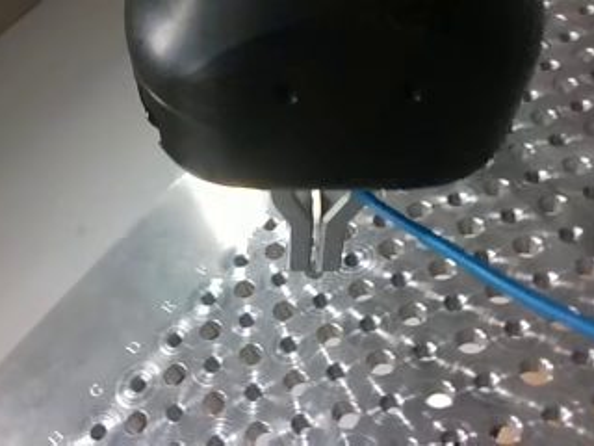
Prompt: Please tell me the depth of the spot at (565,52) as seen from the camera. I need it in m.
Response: About 0.247 metres.

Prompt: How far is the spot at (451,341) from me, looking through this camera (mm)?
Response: About 180 millimetres.

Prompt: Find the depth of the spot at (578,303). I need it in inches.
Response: About 7.0 inches.

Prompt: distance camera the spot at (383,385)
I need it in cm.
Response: About 17.6 centimetres.

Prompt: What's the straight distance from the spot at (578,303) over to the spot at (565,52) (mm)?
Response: About 122 millimetres.

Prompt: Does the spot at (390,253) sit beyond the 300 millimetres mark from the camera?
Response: No.

